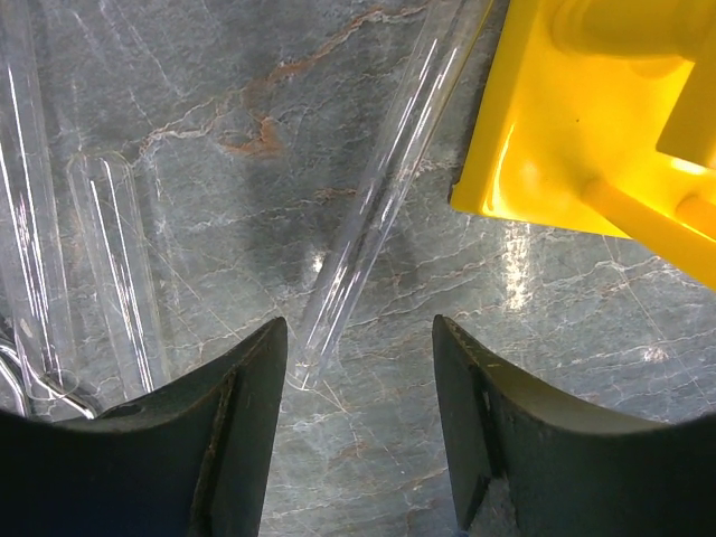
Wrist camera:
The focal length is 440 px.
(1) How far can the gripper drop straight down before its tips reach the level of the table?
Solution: I'd estimate 2.0 centimeters.
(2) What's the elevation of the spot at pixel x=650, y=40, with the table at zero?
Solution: It's 5.6 centimeters up.
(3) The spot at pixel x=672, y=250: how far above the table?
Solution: It's 5.7 centimeters up.
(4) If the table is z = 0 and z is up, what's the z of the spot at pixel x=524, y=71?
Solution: It's 1.5 centimeters up.
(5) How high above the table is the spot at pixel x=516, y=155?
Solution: Its height is 1.5 centimeters.
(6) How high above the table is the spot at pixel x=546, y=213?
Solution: It's 1.5 centimeters up.
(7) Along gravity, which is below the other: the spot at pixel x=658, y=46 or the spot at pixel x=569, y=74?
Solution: It's the spot at pixel x=569, y=74.
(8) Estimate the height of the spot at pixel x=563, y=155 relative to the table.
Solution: It's 1.5 centimeters up.
